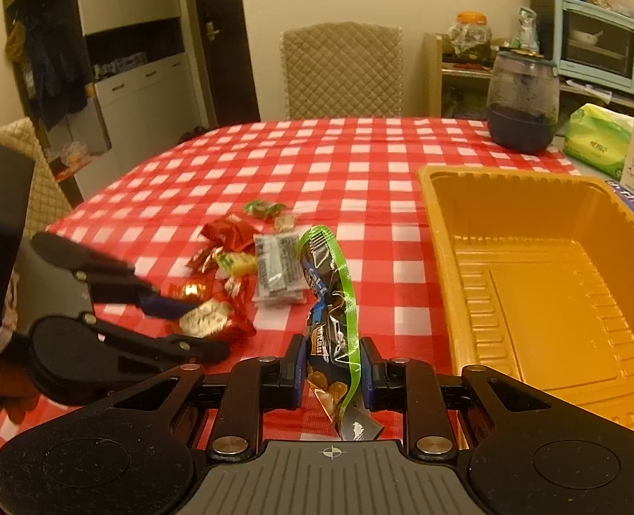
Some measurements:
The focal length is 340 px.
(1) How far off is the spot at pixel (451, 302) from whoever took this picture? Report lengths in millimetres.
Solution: About 179 millimetres.
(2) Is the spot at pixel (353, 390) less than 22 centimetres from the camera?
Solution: Yep.
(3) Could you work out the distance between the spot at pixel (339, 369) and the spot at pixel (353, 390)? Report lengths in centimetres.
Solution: About 1.1 centimetres.
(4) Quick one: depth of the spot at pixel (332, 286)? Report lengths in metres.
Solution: About 0.145 metres.
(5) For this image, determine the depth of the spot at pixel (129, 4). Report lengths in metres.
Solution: About 1.802 metres.
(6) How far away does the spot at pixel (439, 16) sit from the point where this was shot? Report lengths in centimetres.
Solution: About 105.8 centimetres.
